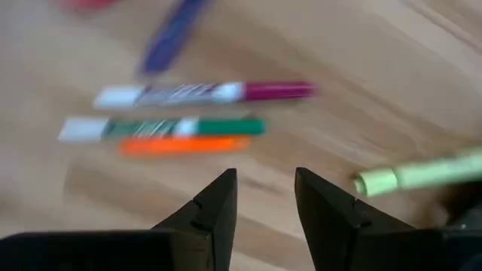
**For the fingers to point straight at the white-and-magenta marker seen at [203, 92], how much horizontal and vertical travel is needed, in cm? Reply in plain English.**
3.7 cm to the left and 2.7 cm up, then it's aligned.

